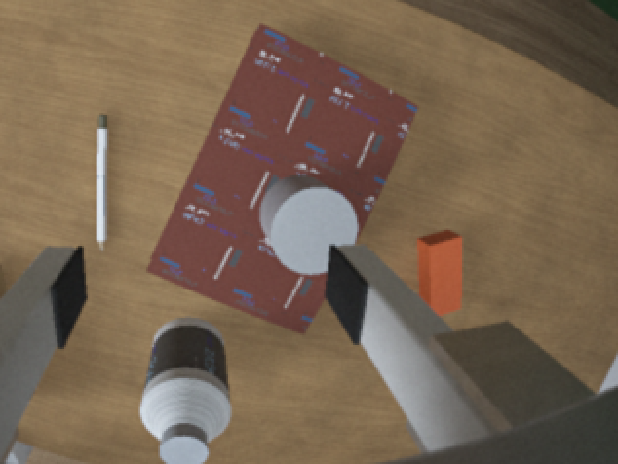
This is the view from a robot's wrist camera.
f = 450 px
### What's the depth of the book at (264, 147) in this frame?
31.5 cm.

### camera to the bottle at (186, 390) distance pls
27.6 cm.

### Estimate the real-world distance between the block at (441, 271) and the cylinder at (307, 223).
16.5 cm.

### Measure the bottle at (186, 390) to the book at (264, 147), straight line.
17.7 cm.

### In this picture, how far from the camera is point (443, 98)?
37.2 cm.

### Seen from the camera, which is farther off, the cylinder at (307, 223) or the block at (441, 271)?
The block.

